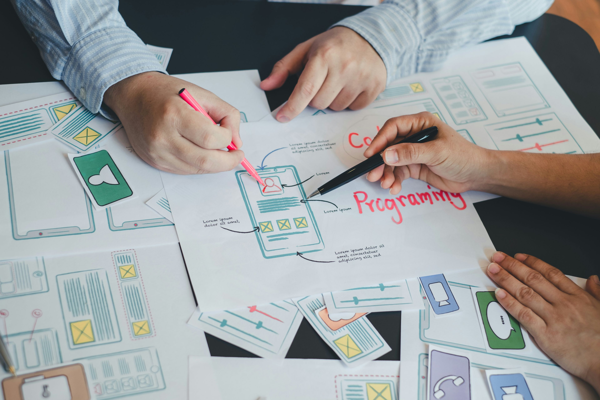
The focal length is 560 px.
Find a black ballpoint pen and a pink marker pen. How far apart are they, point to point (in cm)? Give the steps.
Black ballpoint pen: pixel (371, 163), depth: about 54.8 cm
Pink marker pen: pixel (231, 145), depth: about 54.0 cm
Gap across the image: about 13.8 cm
Depth gap = 54.8 - 54.0 = 0.8 cm
Straight-line distance = sqrt(gap across the image^2 + depth gap^2) = sqrt(13.8^2 + 0.8^2) = 13.8 cm
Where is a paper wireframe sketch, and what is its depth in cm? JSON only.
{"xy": [314, 219], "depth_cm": 52.8}
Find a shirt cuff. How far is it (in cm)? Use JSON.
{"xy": [106, 65], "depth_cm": 55.5}
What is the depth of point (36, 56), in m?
0.600
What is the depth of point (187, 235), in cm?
49.8
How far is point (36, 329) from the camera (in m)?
0.434
